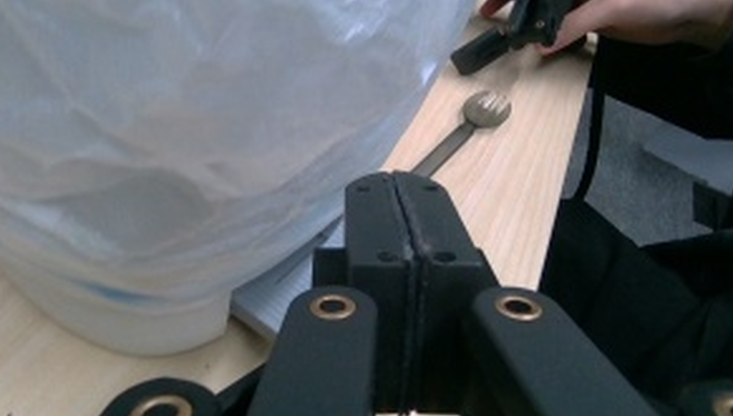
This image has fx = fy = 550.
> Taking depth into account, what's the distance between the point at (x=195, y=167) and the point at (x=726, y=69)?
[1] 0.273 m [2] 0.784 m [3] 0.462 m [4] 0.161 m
3
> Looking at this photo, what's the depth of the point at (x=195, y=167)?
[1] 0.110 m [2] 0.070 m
1
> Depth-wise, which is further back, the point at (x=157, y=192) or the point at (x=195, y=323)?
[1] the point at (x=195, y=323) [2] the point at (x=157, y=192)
1
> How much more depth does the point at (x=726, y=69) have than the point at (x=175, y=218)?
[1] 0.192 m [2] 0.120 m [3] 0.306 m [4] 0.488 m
3
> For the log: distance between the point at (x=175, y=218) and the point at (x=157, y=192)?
0.010 m.
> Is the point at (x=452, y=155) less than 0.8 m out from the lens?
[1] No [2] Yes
2
